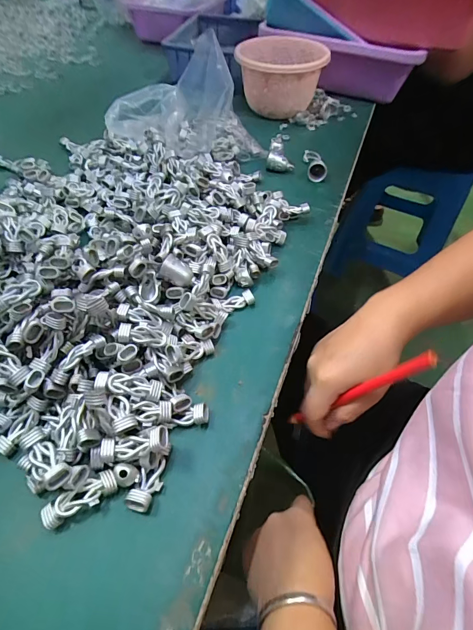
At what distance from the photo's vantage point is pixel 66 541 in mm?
219

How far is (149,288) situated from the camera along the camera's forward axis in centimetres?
32.4

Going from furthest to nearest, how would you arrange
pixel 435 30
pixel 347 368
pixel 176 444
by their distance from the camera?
1. pixel 435 30
2. pixel 347 368
3. pixel 176 444

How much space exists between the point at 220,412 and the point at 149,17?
3.203ft

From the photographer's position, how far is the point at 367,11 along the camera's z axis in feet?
1.766

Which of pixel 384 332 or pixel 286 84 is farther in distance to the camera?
pixel 286 84

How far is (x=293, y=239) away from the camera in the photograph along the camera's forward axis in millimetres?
414

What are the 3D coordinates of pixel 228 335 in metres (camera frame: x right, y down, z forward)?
(-0.007, 0.019, 0.323)

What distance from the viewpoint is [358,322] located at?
33.3 centimetres

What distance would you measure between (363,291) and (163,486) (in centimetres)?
115.3

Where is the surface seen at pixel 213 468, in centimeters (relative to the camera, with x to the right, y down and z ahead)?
(-1.6, 10.6, 25.0)

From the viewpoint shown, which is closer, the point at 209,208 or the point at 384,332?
the point at 384,332

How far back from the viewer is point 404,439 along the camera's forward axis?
261 mm

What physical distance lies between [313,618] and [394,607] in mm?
85

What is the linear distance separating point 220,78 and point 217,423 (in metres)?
0.420

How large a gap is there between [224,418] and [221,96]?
0.425 m

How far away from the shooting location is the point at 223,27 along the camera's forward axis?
83.0cm

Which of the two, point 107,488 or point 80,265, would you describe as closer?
point 107,488

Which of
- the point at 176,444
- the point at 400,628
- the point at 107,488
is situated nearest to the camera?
the point at 400,628

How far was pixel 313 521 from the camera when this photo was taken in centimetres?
31.9

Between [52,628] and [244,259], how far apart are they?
300 mm

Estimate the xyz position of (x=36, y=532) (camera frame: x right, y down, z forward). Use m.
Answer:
(-0.122, 0.133, 0.220)

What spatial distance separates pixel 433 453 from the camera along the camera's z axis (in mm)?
235
